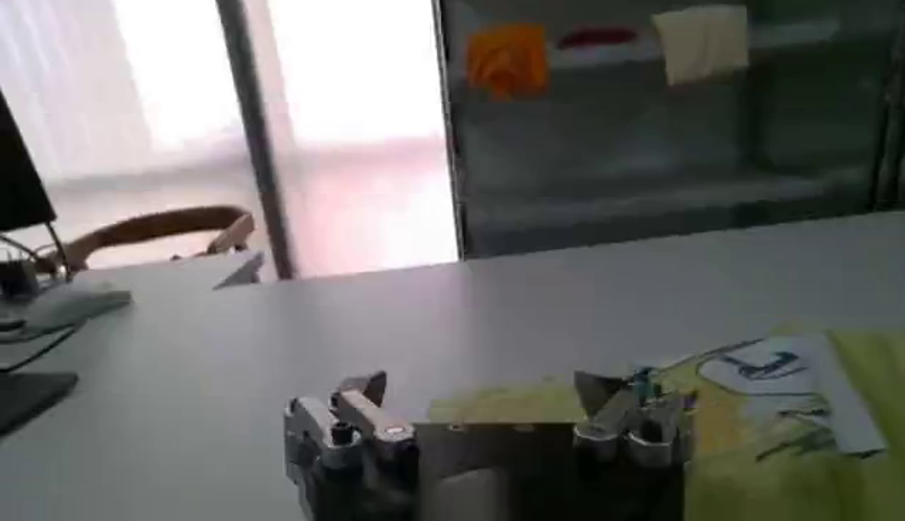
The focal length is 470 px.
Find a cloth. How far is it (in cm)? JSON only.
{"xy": [702, 31], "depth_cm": 103.8}
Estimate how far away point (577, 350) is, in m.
0.364
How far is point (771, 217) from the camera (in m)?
1.434
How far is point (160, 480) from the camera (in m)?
0.273
